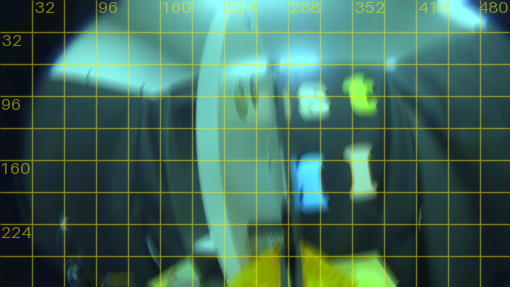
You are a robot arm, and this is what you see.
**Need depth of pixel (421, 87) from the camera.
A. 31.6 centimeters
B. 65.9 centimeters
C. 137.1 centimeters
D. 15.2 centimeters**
B

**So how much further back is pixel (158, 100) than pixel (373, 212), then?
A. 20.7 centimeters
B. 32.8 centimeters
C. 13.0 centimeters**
B

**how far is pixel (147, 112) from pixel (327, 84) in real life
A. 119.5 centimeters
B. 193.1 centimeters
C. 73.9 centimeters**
A

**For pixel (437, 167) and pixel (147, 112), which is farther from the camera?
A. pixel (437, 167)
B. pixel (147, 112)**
B

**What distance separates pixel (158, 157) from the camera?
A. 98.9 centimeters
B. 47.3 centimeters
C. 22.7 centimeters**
A

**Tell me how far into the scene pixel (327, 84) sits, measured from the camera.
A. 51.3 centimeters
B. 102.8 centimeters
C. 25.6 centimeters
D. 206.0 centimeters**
B

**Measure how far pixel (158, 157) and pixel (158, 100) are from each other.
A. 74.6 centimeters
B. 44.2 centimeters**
B

